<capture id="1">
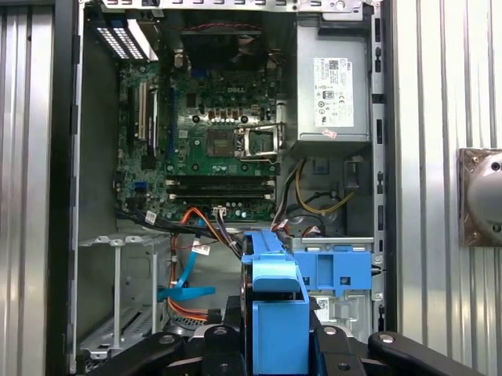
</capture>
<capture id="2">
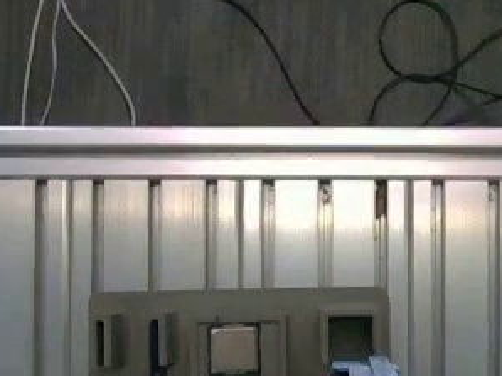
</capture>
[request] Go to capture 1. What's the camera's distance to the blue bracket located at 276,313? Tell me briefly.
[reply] The camera is 4.6 in from the blue bracket located at 276,313.
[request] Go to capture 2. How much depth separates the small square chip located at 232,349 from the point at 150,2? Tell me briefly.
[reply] 38.4 in, approximately.
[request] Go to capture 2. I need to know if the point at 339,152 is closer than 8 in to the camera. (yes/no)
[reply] No.
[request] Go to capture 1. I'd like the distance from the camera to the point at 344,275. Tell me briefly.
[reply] I'd say 12.6 in.
